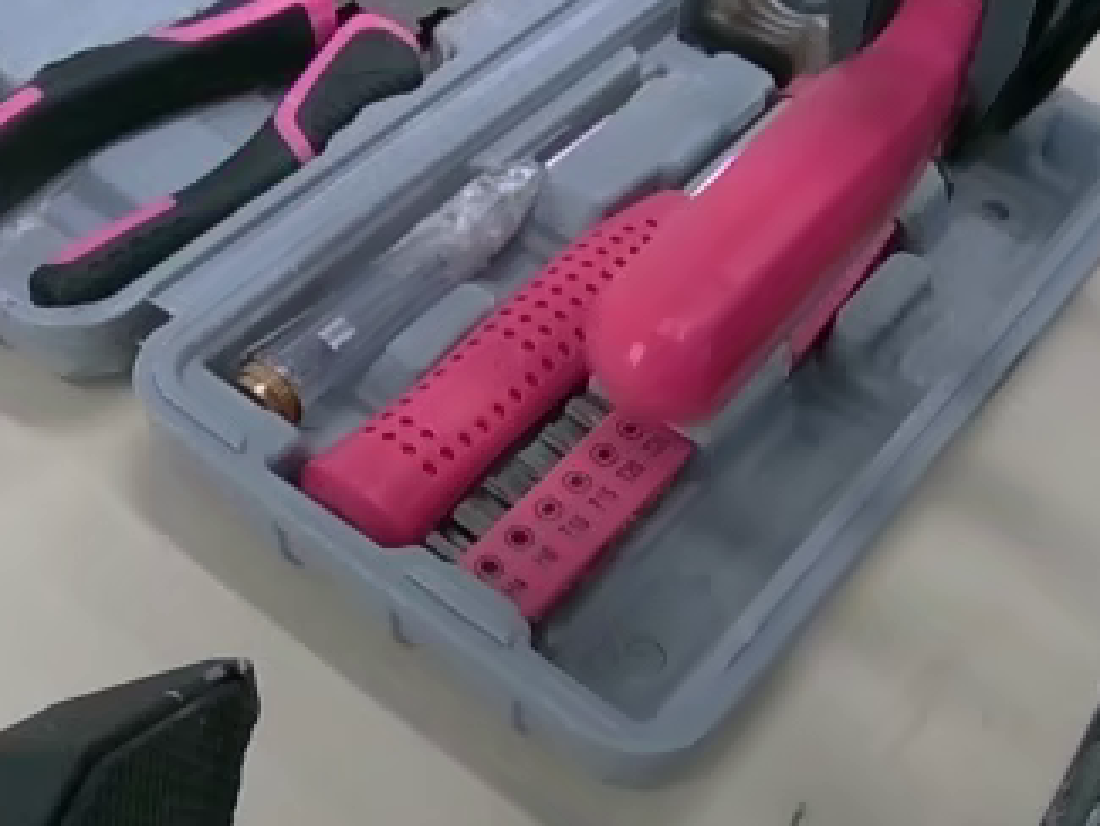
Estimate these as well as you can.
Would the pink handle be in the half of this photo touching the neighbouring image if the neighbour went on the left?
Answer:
no
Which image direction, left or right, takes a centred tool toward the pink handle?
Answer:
right
